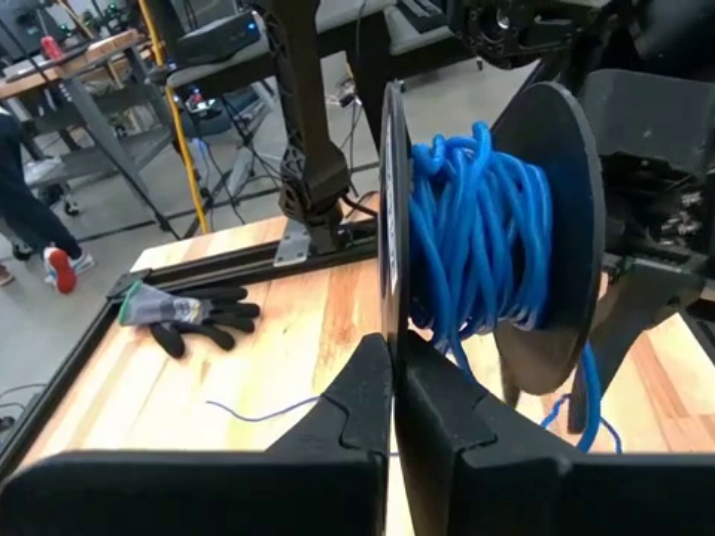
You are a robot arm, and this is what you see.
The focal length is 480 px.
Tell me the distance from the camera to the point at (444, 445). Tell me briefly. 6.5 cm, roughly.
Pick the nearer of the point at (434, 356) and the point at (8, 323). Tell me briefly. The point at (434, 356), I think.
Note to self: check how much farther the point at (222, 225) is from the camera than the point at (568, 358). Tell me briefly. Roughly 243.5 cm.
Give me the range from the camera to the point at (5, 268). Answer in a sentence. It's roughly 294.1 cm from the lens.
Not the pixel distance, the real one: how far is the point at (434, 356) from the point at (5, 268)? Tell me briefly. Just about 360.9 cm.
